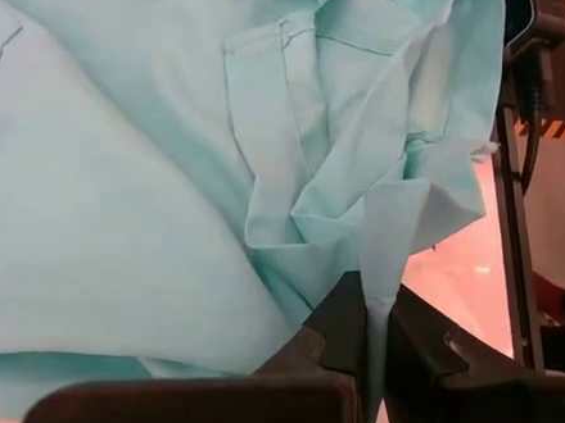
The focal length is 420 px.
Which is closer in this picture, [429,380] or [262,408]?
[262,408]

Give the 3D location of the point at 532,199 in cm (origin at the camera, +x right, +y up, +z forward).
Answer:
(65.1, 3.3, 101.5)

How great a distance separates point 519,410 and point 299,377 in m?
0.020

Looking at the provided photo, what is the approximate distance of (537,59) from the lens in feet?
0.740

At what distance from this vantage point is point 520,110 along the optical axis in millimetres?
245

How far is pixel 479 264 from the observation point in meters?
0.228

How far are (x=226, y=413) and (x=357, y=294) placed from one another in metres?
0.057

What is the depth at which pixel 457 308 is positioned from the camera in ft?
0.712

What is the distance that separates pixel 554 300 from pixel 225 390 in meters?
1.066

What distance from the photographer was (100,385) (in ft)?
0.121

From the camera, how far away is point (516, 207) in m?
0.240

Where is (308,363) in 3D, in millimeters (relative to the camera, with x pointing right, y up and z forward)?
(4, -23, 61)

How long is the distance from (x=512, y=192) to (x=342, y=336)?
0.221 m

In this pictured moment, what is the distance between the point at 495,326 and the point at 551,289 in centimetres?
85.3

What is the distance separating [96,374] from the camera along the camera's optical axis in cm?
16.3

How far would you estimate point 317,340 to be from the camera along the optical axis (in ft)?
0.223

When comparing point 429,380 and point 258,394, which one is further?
point 429,380

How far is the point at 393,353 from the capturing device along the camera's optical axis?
7.8 cm

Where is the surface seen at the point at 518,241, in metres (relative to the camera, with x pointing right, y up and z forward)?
(0.142, -0.018, 0.235)
